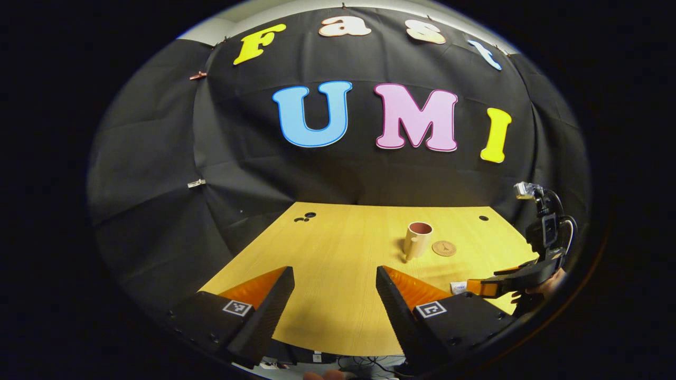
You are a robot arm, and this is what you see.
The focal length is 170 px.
### Is the spot at (x=332, y=206) in front of the spot at (x=292, y=224), as seen from the camera? (Y/N)
N

### Who's closer to the camera, the spot at (x=371, y=305) or the spot at (x=348, y=125)?
Looks like the spot at (x=371, y=305).

### Of the two, the spot at (x=356, y=294) and the spot at (x=263, y=108), which one is farther back?
The spot at (x=263, y=108) is the more distant one.

### Give me the range from the camera to the spot at (x=293, y=114).
61.4 cm.

### Could you work out the distance between the spot at (x=356, y=294) and the spot at (x=332, y=206)?
roughly 54.6 cm

### how far between the spot at (x=371, y=305) and the spot at (x=348, y=125)
Best guess: 68.4 cm.

### Determine the distance from the spot at (x=293, y=114) to the spot at (x=263, y=108).
Roughly 15.7 cm.

